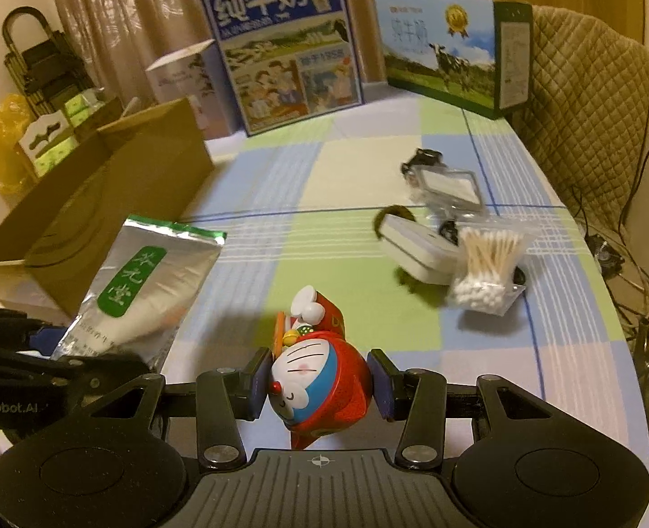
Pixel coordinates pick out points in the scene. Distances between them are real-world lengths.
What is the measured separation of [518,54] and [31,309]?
0.74 meters

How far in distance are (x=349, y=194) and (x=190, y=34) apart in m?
1.53

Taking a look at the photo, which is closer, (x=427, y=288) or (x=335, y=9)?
(x=427, y=288)

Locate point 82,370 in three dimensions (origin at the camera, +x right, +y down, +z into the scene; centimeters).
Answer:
(-9.6, 4.1, 10.4)

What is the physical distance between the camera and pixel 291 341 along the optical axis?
0.427ft

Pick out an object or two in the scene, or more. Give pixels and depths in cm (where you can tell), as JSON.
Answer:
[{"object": "clear bag", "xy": [487, 265]}, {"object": "clear plastic pack", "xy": [448, 188]}, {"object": "white case", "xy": [415, 243], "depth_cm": 23.1}, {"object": "padded chair", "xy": [592, 112]}]

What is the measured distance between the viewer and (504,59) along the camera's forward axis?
38.8 cm

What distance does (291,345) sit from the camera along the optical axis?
0.13m

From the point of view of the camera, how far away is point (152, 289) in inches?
6.77

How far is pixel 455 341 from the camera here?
0.752ft

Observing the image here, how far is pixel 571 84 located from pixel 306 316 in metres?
0.74

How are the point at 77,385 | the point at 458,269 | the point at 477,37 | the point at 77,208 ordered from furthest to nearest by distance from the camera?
the point at 477,37 > the point at 77,208 > the point at 458,269 > the point at 77,385

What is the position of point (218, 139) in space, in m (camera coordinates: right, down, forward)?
(-0.197, -0.232, 0.580)

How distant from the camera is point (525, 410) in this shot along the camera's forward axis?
0.07 meters

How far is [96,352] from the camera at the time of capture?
13.8 cm

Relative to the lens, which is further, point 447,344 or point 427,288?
point 427,288

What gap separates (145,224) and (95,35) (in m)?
2.02

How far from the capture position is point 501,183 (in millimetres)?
347
